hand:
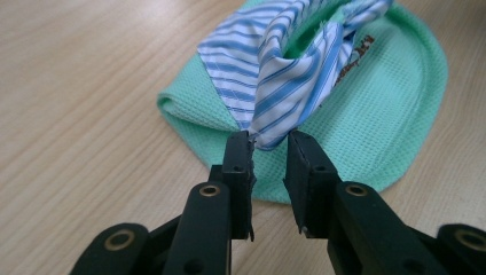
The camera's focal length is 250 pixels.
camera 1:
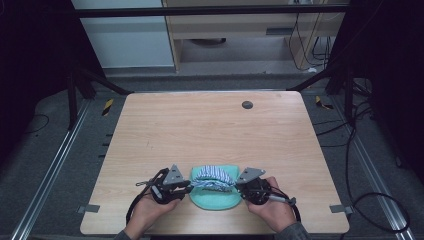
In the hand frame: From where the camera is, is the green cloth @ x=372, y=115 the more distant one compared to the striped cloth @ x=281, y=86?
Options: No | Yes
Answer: Yes
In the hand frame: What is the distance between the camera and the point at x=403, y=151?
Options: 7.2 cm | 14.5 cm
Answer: 14.5 cm
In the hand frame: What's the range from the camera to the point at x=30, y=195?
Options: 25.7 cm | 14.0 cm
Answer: 14.0 cm
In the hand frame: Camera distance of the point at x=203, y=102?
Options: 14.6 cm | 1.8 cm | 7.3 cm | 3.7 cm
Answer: 14.6 cm
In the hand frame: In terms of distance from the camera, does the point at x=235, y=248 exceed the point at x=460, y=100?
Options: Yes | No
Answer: No
